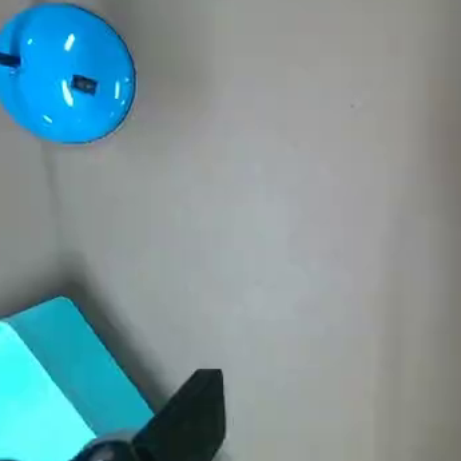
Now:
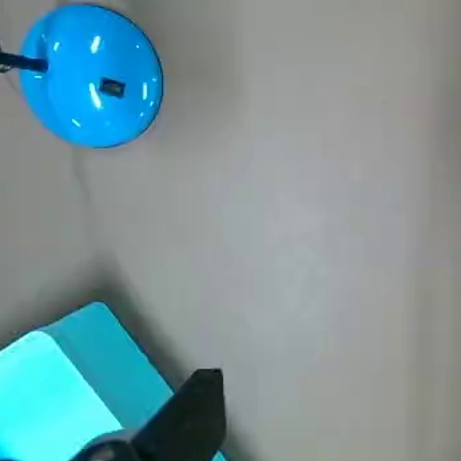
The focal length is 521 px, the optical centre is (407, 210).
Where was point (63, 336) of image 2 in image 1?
[25, 328]
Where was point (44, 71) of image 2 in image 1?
[16, 67]
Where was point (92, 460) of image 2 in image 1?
on the gripper
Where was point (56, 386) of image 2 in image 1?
[17, 382]
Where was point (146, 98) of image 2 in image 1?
[118, 97]
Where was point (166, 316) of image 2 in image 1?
[131, 311]
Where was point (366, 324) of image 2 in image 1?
[330, 321]
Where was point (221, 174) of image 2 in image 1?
[190, 172]
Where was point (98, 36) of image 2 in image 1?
[72, 35]
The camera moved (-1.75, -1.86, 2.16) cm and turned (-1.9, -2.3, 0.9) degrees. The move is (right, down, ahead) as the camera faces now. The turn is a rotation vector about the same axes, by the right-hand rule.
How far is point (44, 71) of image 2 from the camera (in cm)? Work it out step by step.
Same point in image 1: (16, 67)
Lens distortion: too large to triangulate
Depth by eye ~ 50.2 cm
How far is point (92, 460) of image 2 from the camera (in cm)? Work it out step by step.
Same point in image 1: it moves with the camera, so can't triangulate
Depth by eye ~ 9.5 cm
